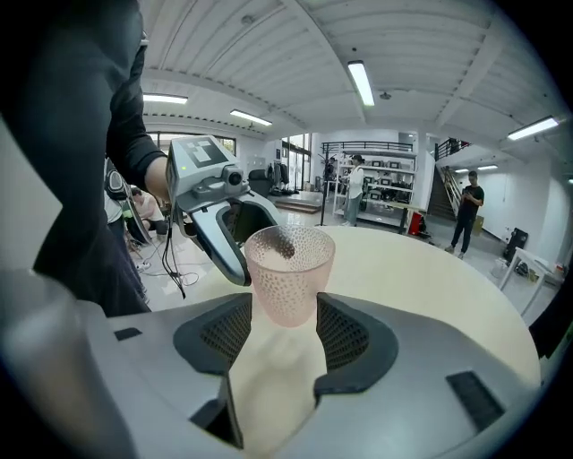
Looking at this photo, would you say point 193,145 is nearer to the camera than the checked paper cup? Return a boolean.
not found
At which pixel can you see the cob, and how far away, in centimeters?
not found
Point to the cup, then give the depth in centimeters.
288,279, 9.6 cm
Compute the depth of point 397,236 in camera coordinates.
54.3 cm
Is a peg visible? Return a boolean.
false
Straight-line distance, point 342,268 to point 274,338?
25.5 cm
